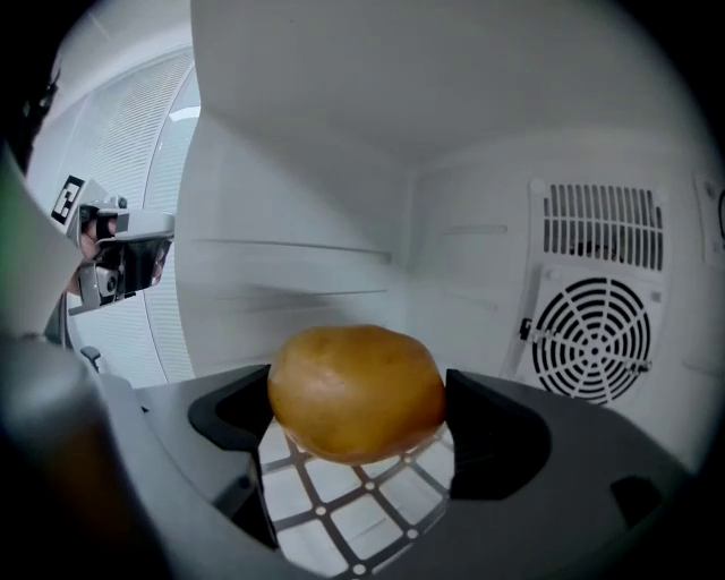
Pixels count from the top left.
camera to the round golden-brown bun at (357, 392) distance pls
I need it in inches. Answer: Around 2.6 inches.
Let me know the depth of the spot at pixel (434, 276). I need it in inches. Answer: Looks like 6.2 inches.
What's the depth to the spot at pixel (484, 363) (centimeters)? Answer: Looks like 11.8 centimeters.
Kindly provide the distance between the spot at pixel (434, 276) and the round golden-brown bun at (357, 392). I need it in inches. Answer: I get 5.1 inches.
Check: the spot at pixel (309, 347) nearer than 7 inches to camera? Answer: Yes.
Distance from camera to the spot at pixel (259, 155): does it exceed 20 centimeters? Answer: No.
